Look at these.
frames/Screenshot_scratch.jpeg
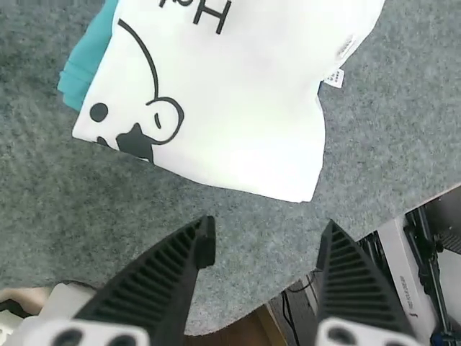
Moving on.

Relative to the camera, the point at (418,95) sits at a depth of 0.298 m.
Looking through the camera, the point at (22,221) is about 0.231 m away.
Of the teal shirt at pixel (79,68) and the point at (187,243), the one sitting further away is the teal shirt at pixel (79,68).
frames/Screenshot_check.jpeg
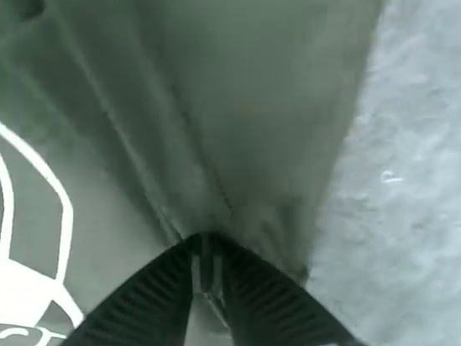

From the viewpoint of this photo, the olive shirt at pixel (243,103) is 0.119 m away.
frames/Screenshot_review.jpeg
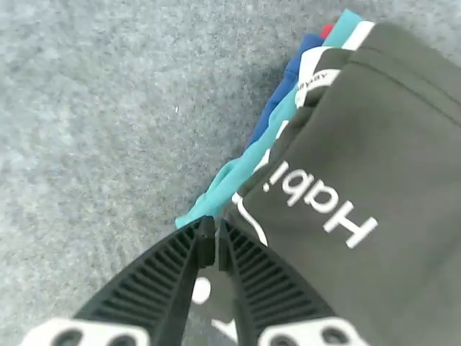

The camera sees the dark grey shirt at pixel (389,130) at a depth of 0.150 m.
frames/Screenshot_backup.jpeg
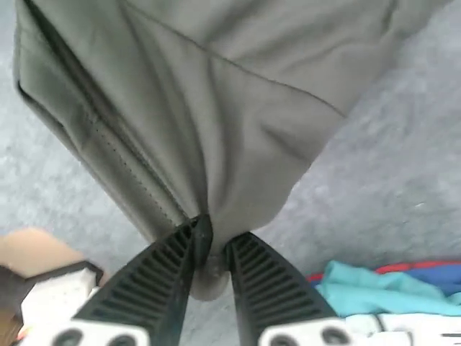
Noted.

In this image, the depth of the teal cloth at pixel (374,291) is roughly 0.215 m.
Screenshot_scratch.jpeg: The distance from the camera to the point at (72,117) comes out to 0.237 m.
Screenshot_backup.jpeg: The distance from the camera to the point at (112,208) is 0.230 m.
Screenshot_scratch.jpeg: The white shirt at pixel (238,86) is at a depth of 0.188 m.
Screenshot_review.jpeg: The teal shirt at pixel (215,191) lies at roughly 0.186 m from the camera.
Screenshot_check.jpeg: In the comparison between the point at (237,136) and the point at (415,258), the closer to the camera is the point at (237,136).
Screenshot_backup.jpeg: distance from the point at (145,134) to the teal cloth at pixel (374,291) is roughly 0.176 m
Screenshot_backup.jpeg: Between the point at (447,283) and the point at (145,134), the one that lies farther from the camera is the point at (447,283).
